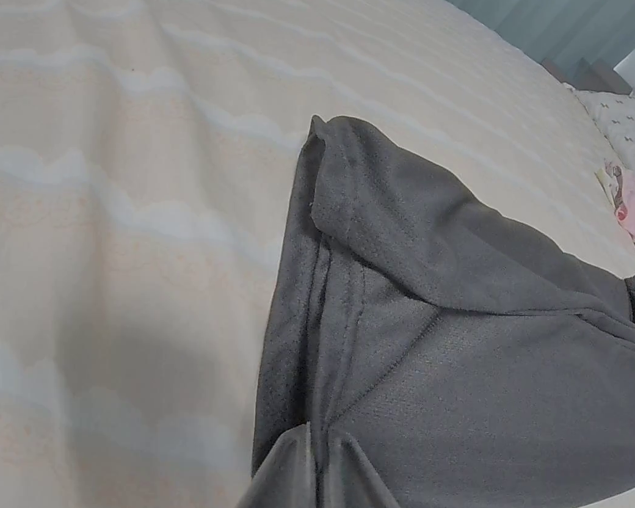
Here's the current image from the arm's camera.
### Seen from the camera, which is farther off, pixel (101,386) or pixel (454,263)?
pixel (454,263)

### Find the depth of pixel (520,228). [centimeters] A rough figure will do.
~21 cm

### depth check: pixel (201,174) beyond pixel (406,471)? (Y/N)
Y

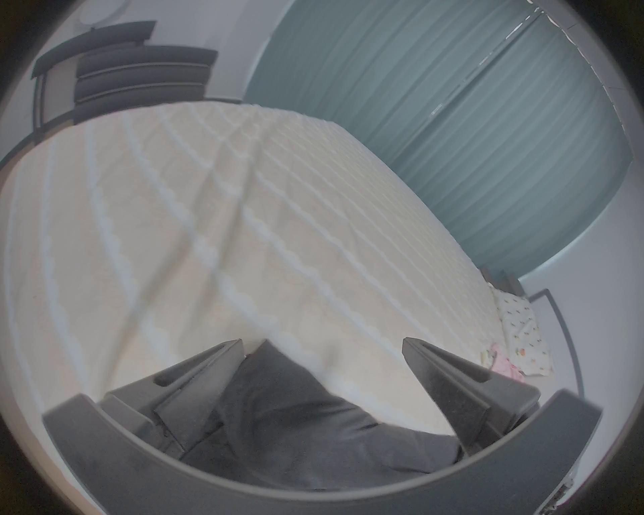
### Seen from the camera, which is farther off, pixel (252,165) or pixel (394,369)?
pixel (252,165)

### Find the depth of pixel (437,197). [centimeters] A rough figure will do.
~119 cm

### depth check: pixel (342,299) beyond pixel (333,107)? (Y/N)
N

